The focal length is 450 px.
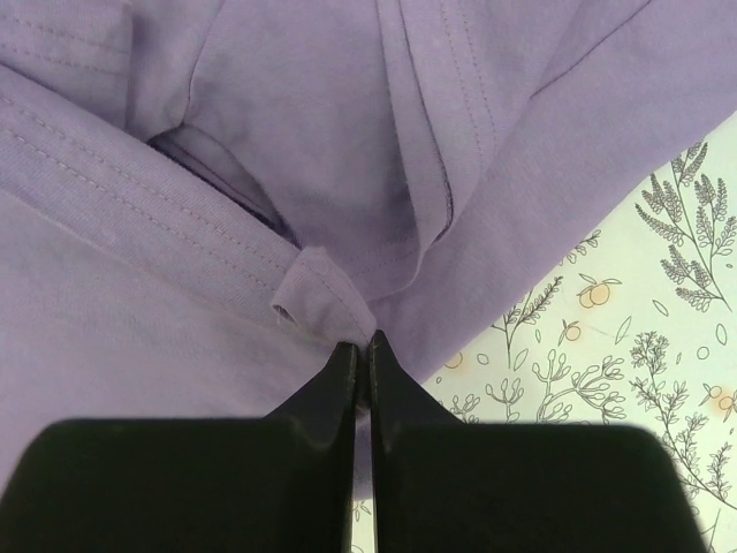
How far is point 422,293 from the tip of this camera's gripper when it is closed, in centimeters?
4.5

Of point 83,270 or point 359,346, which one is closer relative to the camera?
point 359,346

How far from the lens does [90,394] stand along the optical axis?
0.186 metres

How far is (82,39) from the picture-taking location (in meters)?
0.125

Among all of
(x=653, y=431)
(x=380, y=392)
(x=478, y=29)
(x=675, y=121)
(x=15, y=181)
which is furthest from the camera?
(x=653, y=431)

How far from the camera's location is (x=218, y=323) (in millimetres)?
168

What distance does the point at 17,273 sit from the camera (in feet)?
0.538

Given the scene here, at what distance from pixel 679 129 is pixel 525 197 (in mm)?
66

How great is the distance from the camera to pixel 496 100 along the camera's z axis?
154 mm

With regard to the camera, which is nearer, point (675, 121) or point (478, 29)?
point (478, 29)

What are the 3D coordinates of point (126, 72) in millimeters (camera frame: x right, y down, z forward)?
(-73, -63, 135)

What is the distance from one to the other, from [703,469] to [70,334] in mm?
296

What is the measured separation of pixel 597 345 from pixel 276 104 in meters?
0.168

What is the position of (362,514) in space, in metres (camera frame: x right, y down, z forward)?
(-0.001, 0.039, 0.076)

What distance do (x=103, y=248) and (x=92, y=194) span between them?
0.014 meters

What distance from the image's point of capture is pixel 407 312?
0.617 feet

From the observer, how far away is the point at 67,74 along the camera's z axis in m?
0.125

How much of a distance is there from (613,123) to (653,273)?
6.7cm

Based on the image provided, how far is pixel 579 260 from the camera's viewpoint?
7.49 inches

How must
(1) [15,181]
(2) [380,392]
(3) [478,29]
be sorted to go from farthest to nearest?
1. (3) [478,29]
2. (1) [15,181]
3. (2) [380,392]

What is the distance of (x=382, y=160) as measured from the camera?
0.544ft

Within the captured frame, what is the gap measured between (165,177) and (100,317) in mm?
78

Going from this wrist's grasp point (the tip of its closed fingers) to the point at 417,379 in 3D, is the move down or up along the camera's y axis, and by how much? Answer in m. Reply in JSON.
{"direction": "down", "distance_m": 0.023}

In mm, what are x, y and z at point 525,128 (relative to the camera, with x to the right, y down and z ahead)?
(60, -59, 173)

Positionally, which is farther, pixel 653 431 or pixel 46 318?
pixel 653 431

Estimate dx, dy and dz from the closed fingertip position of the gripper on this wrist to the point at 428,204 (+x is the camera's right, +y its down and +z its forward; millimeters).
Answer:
(22, -45, 5)

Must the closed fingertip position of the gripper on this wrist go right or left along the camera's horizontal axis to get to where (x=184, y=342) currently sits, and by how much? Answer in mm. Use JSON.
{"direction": "left", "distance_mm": 69}
